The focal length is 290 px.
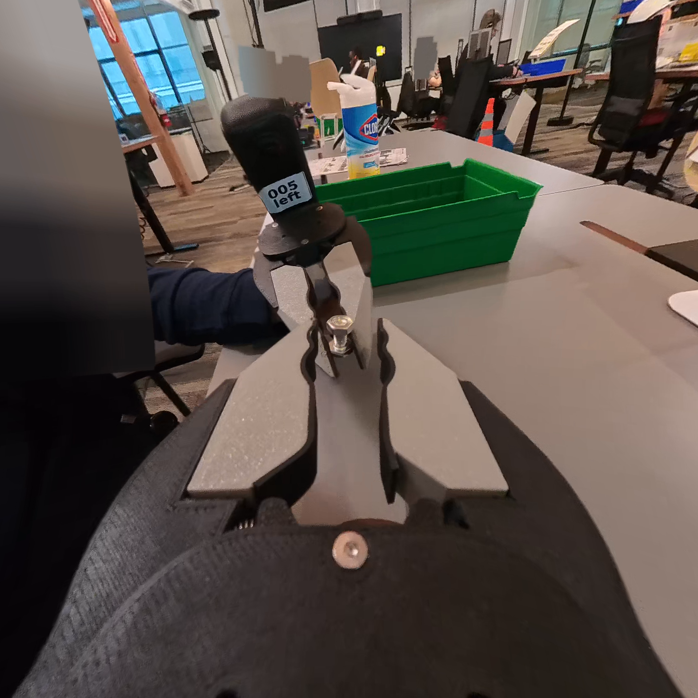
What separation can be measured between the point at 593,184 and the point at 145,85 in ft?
17.605

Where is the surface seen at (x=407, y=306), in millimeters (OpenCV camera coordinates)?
(77, -56, 388)

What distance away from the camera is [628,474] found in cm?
20.5

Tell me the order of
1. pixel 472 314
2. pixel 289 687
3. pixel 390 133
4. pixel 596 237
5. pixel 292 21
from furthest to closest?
1. pixel 292 21
2. pixel 390 133
3. pixel 596 237
4. pixel 472 314
5. pixel 289 687

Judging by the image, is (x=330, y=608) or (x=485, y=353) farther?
(x=485, y=353)

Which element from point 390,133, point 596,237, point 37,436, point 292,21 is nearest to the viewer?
point 37,436

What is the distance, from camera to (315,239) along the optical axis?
0.225 m

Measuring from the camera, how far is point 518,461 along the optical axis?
0.069 meters

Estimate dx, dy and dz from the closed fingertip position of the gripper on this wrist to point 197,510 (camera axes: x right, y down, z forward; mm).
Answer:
(-30, 47, -94)

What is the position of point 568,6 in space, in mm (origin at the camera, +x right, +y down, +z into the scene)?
(3484, -5436, 4651)

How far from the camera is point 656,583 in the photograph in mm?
163

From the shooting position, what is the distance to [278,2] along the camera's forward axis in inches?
46.41

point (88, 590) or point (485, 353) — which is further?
point (485, 353)

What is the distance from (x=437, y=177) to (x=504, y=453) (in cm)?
57.8

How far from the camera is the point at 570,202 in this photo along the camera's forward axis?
570 mm

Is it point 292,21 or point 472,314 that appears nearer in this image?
point 472,314

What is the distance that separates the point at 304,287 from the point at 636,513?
0.862ft

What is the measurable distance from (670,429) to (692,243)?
365 millimetres

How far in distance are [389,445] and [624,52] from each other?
3206mm

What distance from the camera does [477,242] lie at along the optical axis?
404 mm

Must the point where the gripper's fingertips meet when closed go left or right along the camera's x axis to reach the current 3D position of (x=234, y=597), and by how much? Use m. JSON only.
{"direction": "left", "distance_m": 0.017}

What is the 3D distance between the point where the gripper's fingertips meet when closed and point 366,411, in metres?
0.142

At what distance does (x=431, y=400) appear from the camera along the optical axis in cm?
8.6

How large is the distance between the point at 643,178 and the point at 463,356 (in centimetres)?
317.4

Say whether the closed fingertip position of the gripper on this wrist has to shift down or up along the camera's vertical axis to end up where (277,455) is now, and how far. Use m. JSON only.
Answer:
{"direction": "down", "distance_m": 0.040}

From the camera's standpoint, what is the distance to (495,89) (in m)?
3.534

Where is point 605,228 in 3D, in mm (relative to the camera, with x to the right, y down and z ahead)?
(415, -194, 474)
